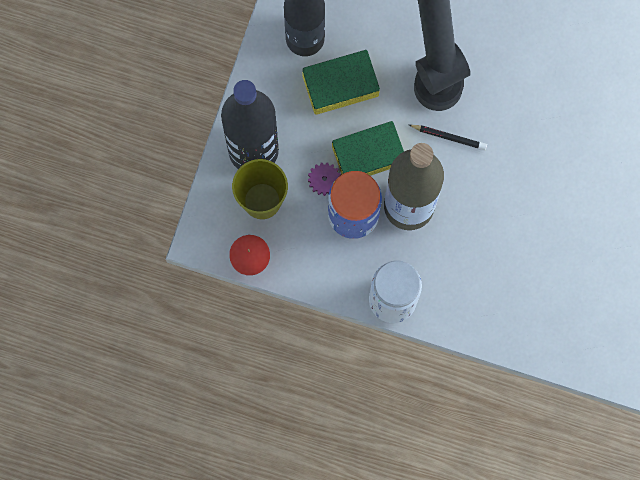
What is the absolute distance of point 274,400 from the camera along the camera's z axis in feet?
10.763

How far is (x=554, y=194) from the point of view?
241.8cm

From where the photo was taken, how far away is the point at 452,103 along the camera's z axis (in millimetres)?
2421

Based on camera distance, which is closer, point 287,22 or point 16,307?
point 287,22

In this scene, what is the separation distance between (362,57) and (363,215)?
0.279 m

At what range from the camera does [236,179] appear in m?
2.333

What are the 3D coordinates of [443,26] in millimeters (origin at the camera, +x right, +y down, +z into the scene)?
(171, -295, 2229)

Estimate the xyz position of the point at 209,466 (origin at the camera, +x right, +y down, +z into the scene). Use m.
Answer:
(-0.223, 0.456, 3.253)

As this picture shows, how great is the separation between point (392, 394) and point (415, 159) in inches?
48.78

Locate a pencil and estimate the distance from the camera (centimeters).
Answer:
(450, 137), 242.6 centimeters

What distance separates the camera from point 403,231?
7.894 ft

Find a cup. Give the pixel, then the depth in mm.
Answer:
(260, 188), 2415 mm

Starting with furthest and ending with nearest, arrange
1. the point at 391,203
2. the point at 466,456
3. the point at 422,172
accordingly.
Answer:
the point at 466,456 > the point at 391,203 > the point at 422,172

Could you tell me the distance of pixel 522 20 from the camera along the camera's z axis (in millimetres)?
2474

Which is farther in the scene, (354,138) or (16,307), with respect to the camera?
(16,307)

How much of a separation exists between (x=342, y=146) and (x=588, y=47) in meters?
0.413

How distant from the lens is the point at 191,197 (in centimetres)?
241.6

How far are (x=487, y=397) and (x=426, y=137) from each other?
98.7cm

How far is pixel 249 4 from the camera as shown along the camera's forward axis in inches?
136.01
